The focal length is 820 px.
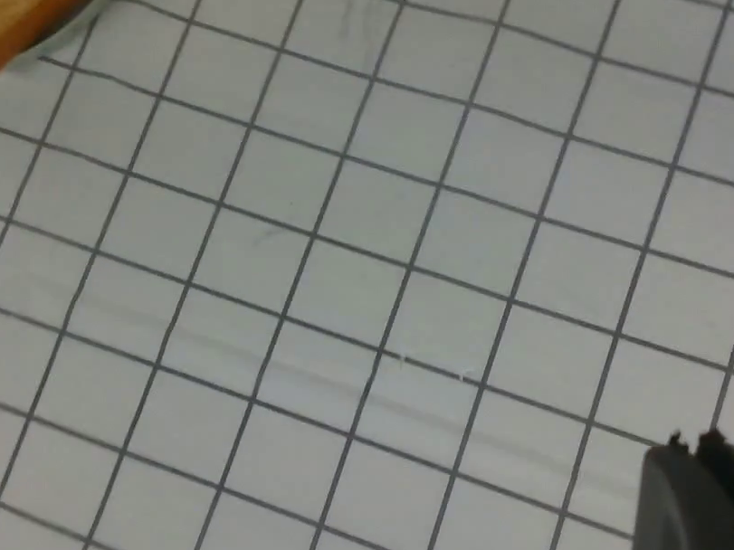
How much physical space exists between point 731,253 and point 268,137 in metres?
0.215

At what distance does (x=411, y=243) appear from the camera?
375 mm

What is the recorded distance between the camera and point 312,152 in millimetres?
390

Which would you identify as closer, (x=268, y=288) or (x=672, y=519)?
(x=672, y=519)

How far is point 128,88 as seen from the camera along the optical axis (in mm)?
408

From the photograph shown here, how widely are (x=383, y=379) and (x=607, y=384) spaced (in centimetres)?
9.7

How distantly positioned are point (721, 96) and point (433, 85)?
12.8cm

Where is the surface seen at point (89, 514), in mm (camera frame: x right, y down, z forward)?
(-126, 109, 370)

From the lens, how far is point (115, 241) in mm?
393

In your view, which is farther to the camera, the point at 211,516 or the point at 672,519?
the point at 211,516

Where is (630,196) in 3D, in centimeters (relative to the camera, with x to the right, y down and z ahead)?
(11.7, -3.5, 36.6)

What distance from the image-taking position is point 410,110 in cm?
38.7

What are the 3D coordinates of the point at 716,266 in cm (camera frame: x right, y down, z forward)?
(15.0, -0.4, 35.5)

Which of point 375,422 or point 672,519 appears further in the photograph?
point 375,422

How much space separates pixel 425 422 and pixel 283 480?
68mm

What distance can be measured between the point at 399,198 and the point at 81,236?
15.4 centimetres

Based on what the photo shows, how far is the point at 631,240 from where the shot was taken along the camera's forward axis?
0.362 meters

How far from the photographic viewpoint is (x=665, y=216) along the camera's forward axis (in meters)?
0.362

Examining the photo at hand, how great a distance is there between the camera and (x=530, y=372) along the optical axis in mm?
356

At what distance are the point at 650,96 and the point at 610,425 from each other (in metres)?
0.149

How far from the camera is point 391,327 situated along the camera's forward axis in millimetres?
368
